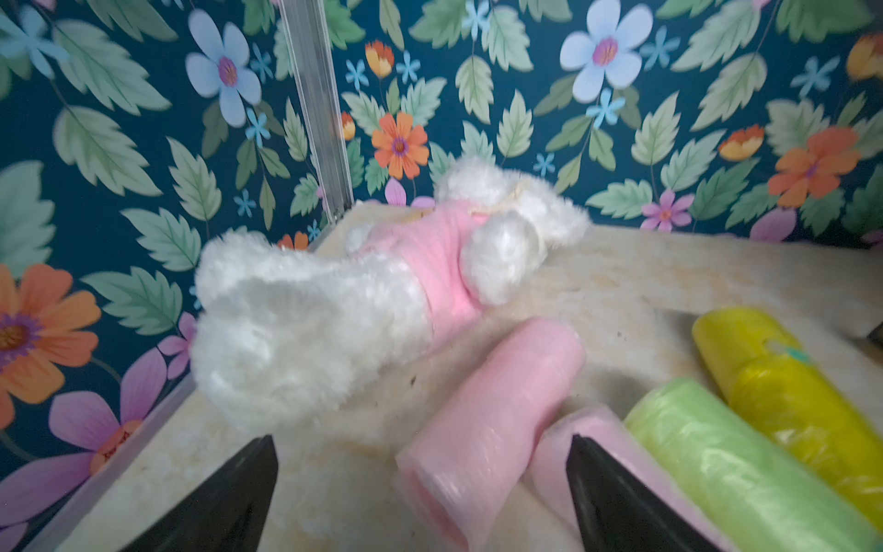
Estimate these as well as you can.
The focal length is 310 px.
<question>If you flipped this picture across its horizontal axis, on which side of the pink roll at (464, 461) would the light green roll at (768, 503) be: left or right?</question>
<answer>right</answer>
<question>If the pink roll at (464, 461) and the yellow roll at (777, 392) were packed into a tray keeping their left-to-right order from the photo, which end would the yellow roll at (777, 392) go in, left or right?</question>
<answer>right</answer>
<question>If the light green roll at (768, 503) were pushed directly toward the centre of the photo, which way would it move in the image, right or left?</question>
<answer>left</answer>
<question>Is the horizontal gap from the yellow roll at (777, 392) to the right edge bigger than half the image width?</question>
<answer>no</answer>
